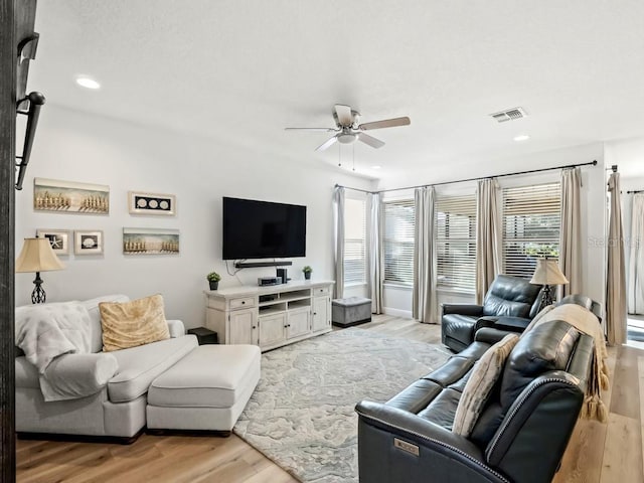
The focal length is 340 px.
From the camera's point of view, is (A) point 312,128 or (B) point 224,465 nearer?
(B) point 224,465

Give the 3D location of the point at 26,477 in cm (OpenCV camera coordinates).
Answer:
(-175, 140, 201)

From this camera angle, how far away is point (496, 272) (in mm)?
5078

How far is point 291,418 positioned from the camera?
2.69m

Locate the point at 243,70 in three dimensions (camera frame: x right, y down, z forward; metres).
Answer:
(-0.62, -1.33, 2.66)

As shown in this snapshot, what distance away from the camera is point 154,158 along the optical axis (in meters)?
3.97

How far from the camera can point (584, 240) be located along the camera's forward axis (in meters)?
4.48

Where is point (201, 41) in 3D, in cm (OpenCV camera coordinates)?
(-81, -134, 229)

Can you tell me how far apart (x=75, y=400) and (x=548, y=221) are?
5647 millimetres

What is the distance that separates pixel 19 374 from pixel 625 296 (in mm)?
6446

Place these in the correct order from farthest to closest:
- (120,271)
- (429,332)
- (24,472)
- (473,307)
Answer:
1. (429,332)
2. (473,307)
3. (120,271)
4. (24,472)

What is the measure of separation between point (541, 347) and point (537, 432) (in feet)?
1.07

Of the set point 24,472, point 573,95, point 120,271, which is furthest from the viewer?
point 120,271

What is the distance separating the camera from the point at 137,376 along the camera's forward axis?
2.41 metres

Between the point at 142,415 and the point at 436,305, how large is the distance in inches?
185

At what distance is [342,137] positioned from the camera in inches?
134

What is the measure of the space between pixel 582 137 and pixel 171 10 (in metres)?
4.61

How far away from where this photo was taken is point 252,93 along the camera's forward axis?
9.95 ft

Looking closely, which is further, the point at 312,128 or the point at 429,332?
the point at 429,332

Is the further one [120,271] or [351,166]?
[351,166]

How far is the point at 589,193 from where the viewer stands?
4430mm

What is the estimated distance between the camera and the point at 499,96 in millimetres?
3049

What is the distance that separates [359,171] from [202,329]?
12.6ft
